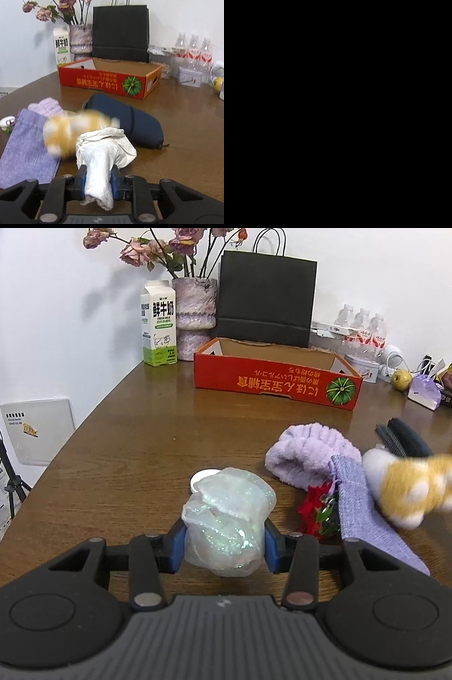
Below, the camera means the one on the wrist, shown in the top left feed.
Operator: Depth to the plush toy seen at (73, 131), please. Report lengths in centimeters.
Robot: Looks like 20.9 cm.
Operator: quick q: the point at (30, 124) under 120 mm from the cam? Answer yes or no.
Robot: no
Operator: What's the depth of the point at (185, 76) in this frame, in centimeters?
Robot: The depth is 64.0 cm.
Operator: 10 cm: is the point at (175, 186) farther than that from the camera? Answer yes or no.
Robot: no
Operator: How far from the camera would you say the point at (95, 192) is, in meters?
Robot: I'd estimate 0.096 m.
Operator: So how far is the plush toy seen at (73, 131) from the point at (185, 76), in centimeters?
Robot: Best guess: 58.5 cm.
